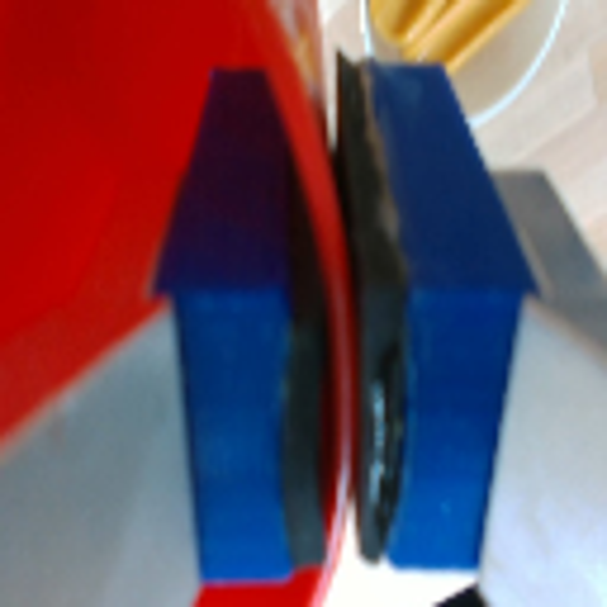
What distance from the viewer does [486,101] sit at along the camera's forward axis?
32.9 centimetres

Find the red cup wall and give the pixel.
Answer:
(120,192)

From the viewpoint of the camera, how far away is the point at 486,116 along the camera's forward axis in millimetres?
331

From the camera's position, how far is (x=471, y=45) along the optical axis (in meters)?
0.322

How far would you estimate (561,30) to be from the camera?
14.10 inches

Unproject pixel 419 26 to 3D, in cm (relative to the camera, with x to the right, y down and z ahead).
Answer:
(6.0, -10.7, 30.6)

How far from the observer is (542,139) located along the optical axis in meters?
0.393

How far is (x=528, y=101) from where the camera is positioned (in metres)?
0.379

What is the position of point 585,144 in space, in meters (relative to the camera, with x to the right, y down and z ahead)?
(0.190, -0.079, 0.399)

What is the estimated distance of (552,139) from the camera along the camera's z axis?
394 millimetres

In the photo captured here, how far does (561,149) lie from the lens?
15.67 inches
